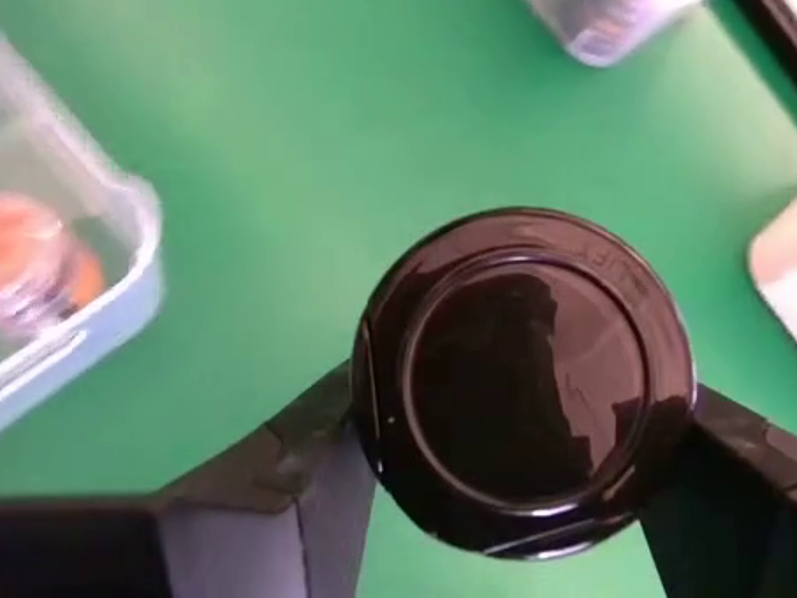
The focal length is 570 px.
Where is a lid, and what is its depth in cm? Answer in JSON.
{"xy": [525, 379], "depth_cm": 8.2}
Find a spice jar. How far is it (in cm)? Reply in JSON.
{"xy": [4, 264], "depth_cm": 18.1}
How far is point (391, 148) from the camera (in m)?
0.304
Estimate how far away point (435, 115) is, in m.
0.317
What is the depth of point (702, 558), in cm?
7.8
